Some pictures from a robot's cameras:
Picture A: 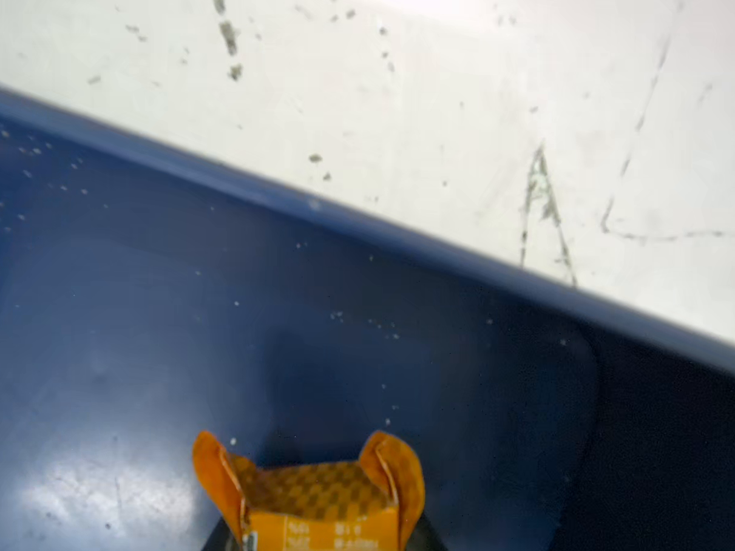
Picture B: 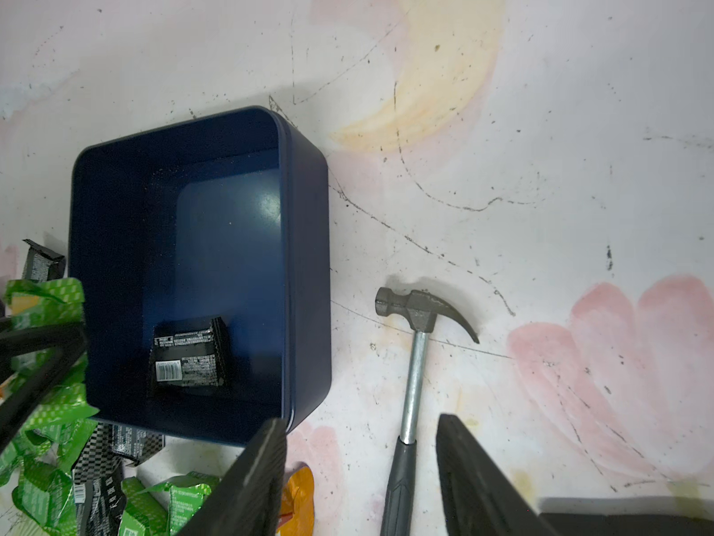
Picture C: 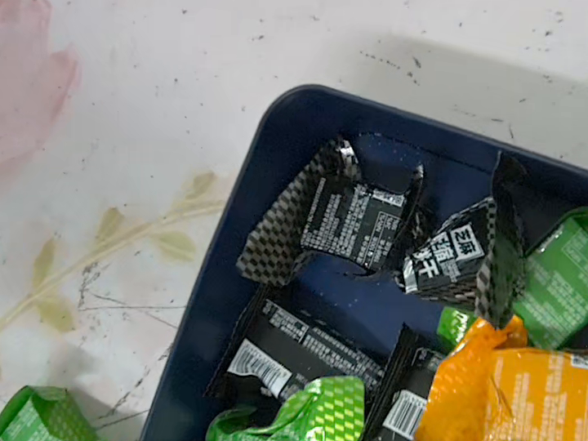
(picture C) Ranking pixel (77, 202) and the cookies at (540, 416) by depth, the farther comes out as pixel (77, 202).
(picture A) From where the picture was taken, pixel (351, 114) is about 0.098 m away.
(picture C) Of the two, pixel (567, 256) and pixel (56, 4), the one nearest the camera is pixel (567, 256).
